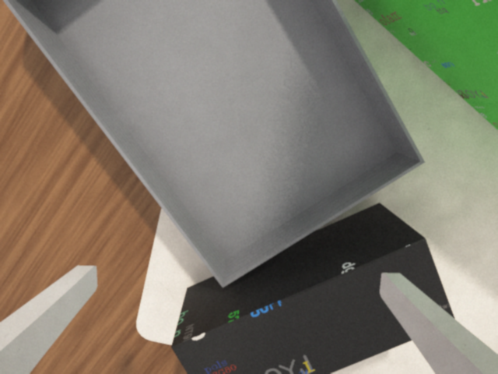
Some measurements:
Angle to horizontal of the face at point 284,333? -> ~0°
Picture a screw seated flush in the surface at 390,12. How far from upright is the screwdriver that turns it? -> ~90°
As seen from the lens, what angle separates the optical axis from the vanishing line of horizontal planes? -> ~76°
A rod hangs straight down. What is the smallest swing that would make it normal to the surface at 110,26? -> ~0°
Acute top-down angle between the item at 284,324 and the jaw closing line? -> ~27°
